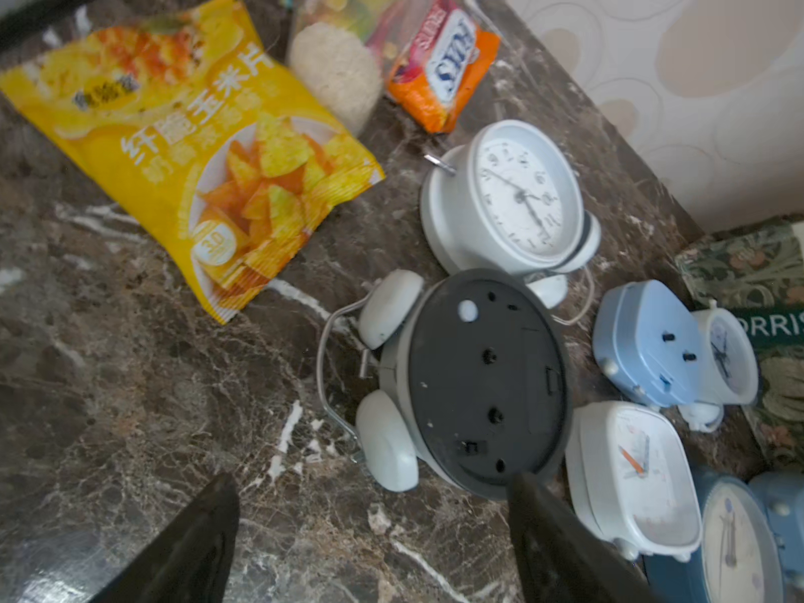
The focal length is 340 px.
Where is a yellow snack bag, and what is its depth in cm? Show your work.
Position in the image: (191, 158)
Edge pixels: (111, 197), (267, 54)
Apparent size = √((267 - 111)² + (197 - 54)²) = 212 px
Physical size ≈ 10.7 cm
Depth = focal length × physical size / apparent size = 340 × 10.7 / 212 = 17.2 cm
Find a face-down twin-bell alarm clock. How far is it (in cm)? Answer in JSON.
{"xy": [483, 382], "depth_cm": 18.4}
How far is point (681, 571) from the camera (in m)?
0.254
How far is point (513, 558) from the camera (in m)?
0.227
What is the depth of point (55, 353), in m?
0.155
